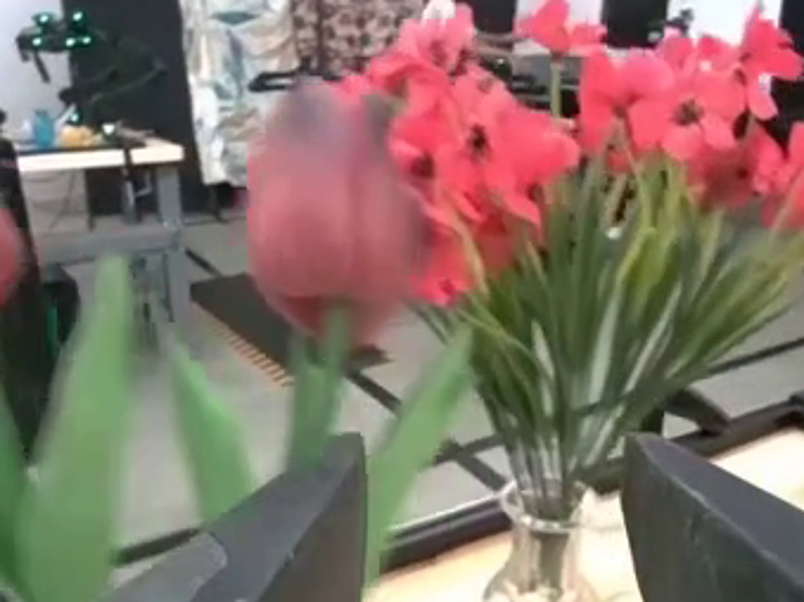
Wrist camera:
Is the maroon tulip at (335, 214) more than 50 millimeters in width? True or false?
false

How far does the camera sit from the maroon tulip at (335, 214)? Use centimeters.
15.0

